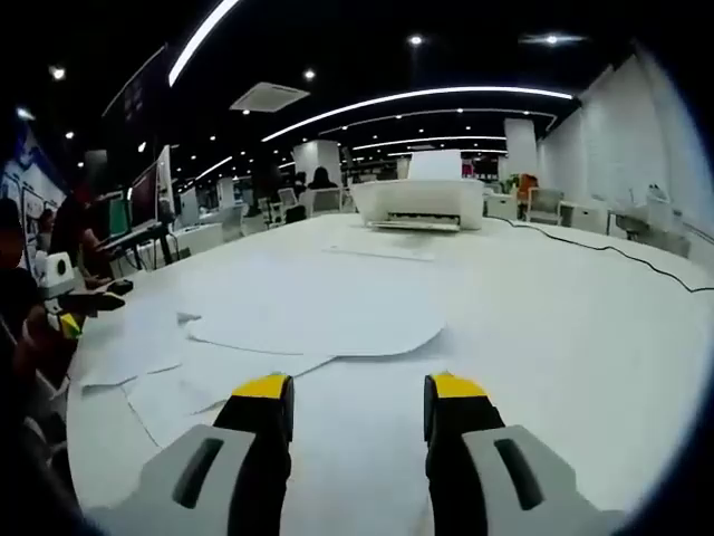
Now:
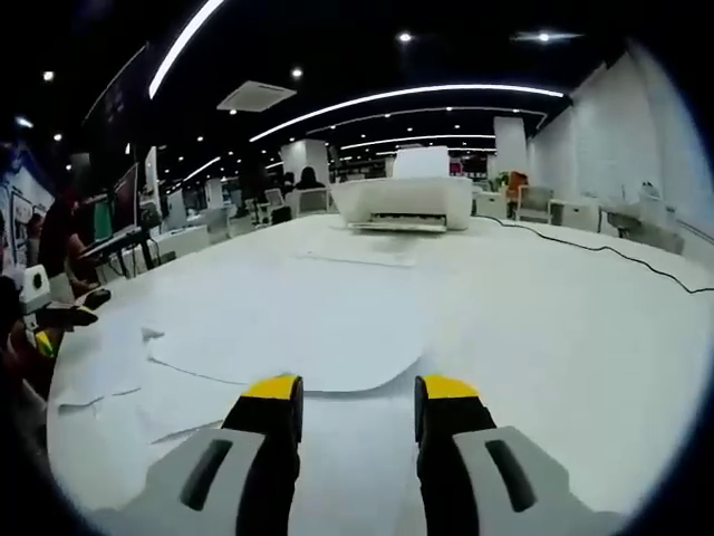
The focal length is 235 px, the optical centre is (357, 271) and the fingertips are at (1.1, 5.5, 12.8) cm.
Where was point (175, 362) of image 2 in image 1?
[216, 339]
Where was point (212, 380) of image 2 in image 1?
[260, 352]
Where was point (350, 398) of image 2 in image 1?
[369, 364]
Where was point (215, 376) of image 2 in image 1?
[262, 349]
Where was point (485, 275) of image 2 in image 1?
[496, 269]
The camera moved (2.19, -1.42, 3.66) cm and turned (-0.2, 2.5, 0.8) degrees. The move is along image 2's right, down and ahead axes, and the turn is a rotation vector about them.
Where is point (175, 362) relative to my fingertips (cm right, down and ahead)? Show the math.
Match in image 1: (216, 339)
Lens distortion: too large to triangulate
Estimated depth ~ 17.0 cm
Right of the camera ~ -18.3 cm
Down from the camera ~ 9.1 cm
Offset = (right, down, depth) - fingertips = (-18.3, 9.1, 17.0) - (1.1, 5.5, 12.8) = (-19.4, 3.6, 4.2) cm
Is that point where the fingertips would close? no
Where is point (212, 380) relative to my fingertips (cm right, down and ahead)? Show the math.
Match in image 1: (260, 352)
Lens distortion: too large to triangulate
Estimated depth ~ 15.5 cm
Right of the camera ~ -12.2 cm
Down from the camera ~ 9.2 cm
Offset = (right, down, depth) - fingertips = (-12.2, 9.2, 15.5) - (1.1, 5.5, 12.8) = (-13.3, 3.7, 2.7) cm
Is that point where the fingertips would close? no
